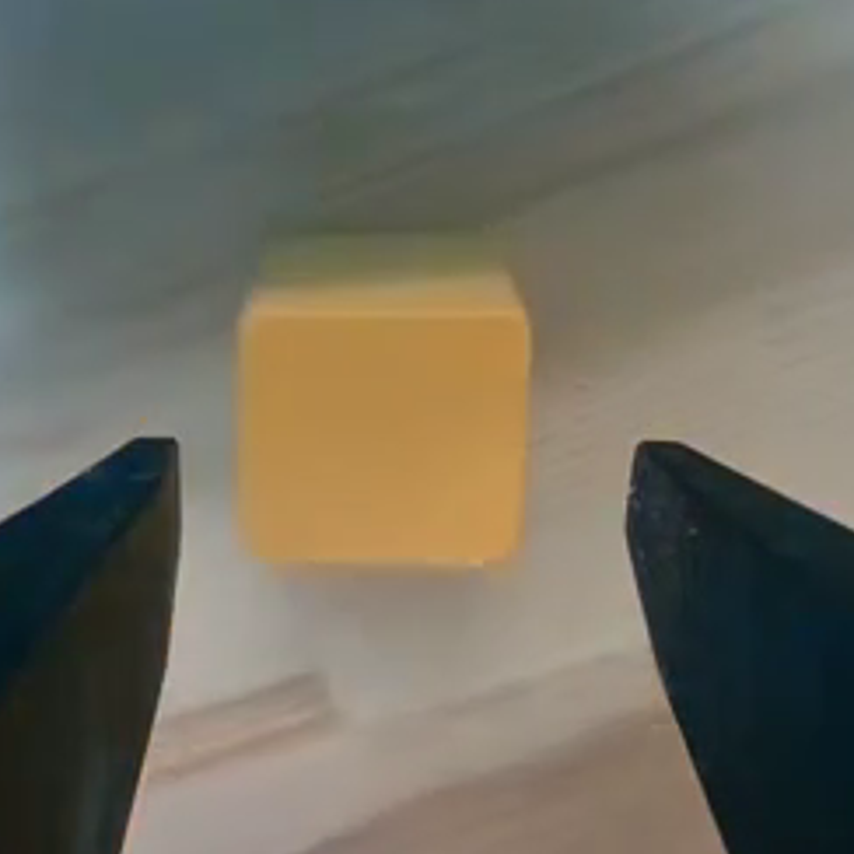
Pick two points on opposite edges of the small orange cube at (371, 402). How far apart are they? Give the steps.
Physical size ≈ 3.0 cm
Opposite edges: (236, 402), (530, 402)
Size in the image = 530 - 236 = 294 px
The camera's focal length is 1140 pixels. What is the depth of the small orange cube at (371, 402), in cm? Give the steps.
Depth = focal length · physical size / size in the image = 1140 · 3.0 / 294 = 11.6 cm
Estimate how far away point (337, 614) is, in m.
0.158
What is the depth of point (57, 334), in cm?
14.6
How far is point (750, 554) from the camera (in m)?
0.084
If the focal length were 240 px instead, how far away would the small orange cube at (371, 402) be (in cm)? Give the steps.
Depth = focal length · physical size / size in the image = 240 · 3.0 / 294 = 2.4 cm
